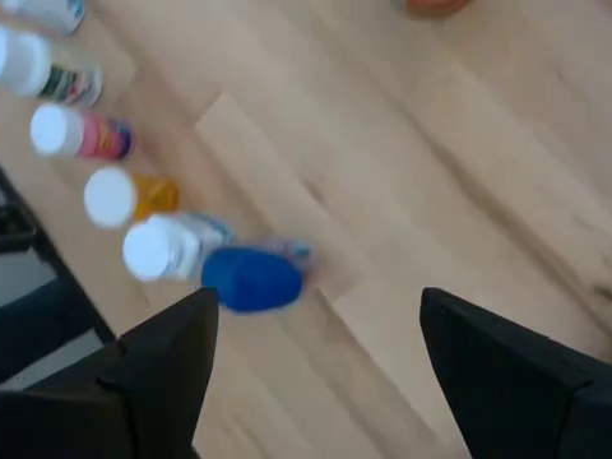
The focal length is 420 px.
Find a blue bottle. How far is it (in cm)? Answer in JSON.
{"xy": [250, 281], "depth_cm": 25.3}
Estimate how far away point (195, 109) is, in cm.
35.6
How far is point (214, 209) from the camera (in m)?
0.357
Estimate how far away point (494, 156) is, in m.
0.280
